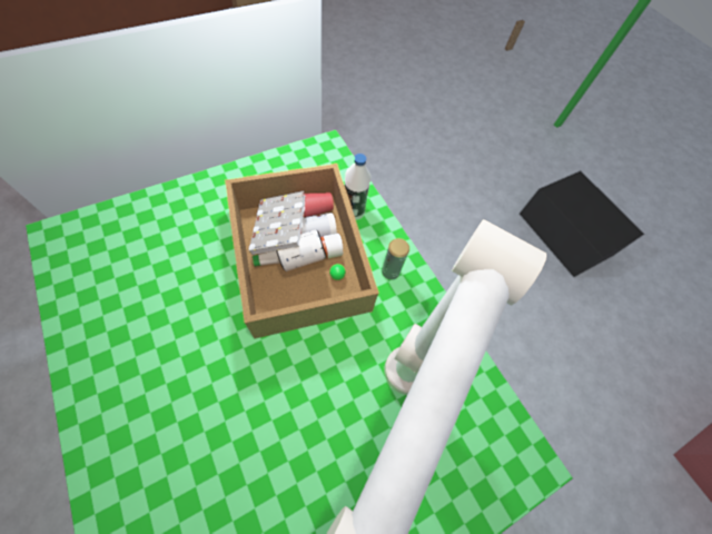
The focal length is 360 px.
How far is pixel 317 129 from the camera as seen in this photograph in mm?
1371

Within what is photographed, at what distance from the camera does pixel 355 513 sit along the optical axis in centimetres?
39.9

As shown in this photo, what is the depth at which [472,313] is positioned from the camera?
0.436 metres

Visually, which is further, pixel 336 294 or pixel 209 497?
pixel 336 294

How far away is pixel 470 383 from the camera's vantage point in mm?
426

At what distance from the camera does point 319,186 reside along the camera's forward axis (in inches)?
40.91

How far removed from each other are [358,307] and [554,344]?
1.509 meters

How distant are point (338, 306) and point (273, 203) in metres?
0.327

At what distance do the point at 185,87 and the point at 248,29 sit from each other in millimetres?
236

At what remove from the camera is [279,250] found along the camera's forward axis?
847mm

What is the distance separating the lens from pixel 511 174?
2465 millimetres

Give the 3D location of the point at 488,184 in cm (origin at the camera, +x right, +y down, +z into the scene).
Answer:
(88.6, -55.2, 240.7)

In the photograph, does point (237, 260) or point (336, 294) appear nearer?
point (237, 260)

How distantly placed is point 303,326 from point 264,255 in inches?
8.24

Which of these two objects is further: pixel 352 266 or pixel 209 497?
pixel 352 266

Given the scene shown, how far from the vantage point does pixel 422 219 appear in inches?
87.66

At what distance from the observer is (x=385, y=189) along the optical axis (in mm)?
2315

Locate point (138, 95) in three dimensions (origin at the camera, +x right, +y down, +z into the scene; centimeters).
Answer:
(-58.2, -46.0, 96.6)

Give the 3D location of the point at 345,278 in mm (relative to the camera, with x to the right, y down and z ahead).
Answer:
(-28, 31, 963)

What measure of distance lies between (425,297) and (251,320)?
45.0cm

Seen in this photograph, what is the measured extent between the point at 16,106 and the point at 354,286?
0.916 m
